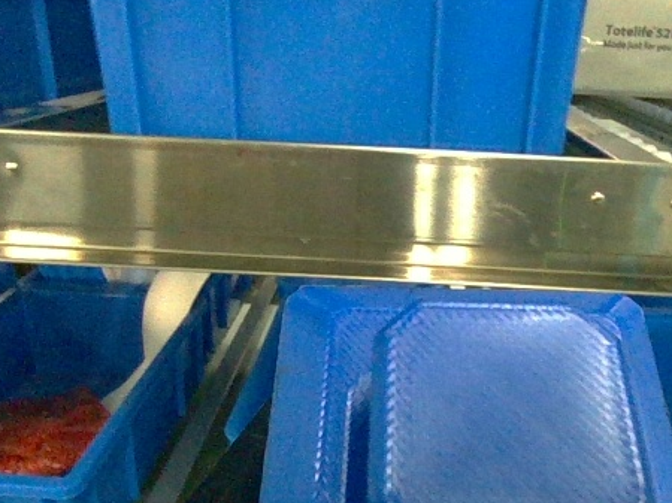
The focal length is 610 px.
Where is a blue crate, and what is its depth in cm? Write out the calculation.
Location: (260, 17)
Opposite edges: (94, 9), (580, 31)
Size in pixels = √((580 - 94)² + (31 - 9)²) = 486 px
Real size ≈ 30.6 cm
Distance from the camera = focal length × real size / size in pixels = 610 × 30.6 / 486 = 38.4 cm
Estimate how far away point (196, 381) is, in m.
1.05
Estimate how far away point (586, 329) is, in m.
0.07
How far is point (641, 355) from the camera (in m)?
0.07
